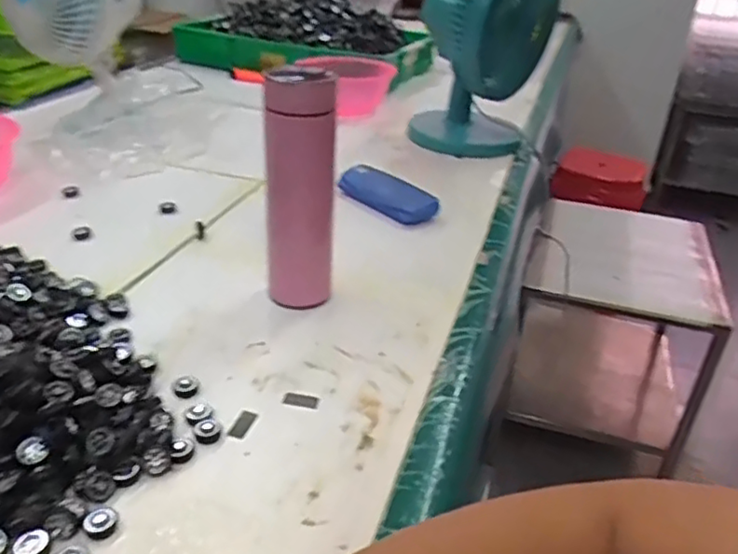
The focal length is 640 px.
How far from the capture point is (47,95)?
2105mm

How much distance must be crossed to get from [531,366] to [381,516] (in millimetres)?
1247

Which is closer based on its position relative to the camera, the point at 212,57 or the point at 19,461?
the point at 19,461

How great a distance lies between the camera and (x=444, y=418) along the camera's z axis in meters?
0.499

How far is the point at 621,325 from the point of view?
1.556 m

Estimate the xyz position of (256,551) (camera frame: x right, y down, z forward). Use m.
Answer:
(-0.069, 0.169, 0.393)

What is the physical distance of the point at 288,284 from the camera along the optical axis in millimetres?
607

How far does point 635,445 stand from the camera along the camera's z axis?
1.403 m

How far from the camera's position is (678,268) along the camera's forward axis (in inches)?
53.73

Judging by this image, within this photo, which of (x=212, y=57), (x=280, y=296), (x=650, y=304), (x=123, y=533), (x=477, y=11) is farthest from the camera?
(x=212, y=57)

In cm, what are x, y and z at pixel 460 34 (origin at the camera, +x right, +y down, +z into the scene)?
(13.3, -35.1, 91.9)

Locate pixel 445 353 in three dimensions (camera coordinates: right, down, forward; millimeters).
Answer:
(70, 69, 579)

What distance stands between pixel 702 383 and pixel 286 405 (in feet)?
5.548

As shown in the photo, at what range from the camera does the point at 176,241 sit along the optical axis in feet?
2.423

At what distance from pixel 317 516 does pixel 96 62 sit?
2.764ft

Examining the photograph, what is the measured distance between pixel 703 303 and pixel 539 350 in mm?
429

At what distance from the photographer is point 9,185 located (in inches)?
31.62

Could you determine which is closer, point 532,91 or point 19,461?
point 19,461

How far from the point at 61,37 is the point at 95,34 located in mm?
46

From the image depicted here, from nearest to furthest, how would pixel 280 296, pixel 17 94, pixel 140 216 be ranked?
1. pixel 280 296
2. pixel 140 216
3. pixel 17 94

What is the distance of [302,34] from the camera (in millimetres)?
1403

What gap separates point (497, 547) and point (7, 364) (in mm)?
354

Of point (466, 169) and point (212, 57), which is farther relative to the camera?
point (212, 57)
